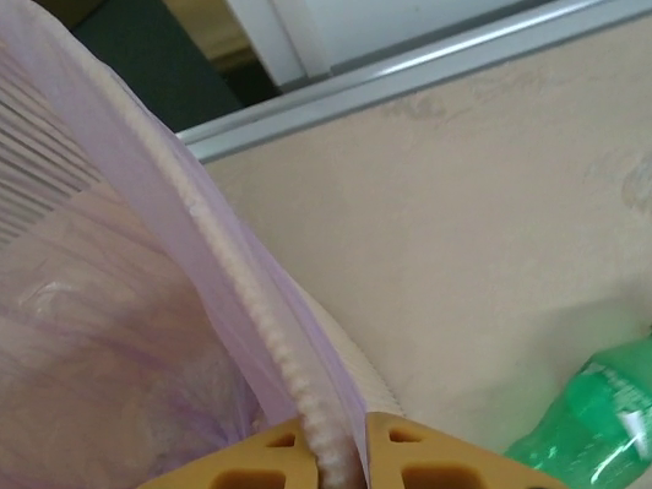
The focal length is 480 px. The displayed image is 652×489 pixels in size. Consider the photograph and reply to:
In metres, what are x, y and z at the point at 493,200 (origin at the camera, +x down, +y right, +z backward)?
(-0.035, 0.135, -0.382)

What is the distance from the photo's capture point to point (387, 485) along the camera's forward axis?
0.209 feet

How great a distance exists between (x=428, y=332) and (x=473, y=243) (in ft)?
0.261

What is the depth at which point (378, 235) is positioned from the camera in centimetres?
40.0

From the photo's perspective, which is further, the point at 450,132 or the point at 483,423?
the point at 450,132

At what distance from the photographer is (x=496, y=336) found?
13.81 inches

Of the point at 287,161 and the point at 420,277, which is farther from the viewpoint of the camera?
the point at 287,161

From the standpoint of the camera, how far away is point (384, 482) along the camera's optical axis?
6.5cm

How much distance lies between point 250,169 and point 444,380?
25.6 cm

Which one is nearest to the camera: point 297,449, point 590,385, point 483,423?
point 297,449

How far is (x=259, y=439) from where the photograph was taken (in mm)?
79

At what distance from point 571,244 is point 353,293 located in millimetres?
172

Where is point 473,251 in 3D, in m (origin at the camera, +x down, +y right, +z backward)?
(0.006, 0.117, -0.374)

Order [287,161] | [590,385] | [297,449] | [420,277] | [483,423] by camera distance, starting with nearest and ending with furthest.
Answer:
[297,449]
[590,385]
[483,423]
[420,277]
[287,161]

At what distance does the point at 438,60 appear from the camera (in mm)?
435

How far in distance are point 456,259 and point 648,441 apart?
173 millimetres

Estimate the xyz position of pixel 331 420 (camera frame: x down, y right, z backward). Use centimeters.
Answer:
(2.7, 0.1, -7.3)

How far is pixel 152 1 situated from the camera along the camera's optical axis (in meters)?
1.554

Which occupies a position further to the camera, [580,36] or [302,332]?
[580,36]

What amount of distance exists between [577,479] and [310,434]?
27.6 cm

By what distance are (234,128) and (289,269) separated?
16.3 cm

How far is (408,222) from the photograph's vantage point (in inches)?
15.60

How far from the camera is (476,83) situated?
416 mm
